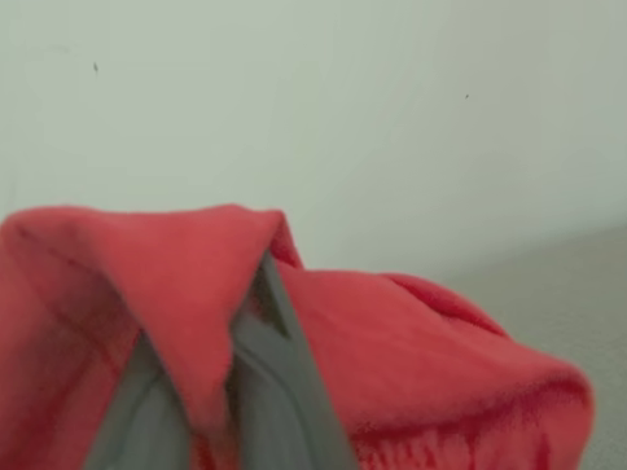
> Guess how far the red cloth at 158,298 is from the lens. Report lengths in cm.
8.1cm
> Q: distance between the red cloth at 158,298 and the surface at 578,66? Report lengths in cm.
115.7cm
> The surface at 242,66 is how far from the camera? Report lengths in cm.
66.7cm
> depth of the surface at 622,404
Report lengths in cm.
57.3cm
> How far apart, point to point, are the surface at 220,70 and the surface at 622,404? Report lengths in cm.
48.7cm
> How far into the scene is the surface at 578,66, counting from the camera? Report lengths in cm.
110.3cm
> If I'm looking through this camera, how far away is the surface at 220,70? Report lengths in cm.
65.0cm
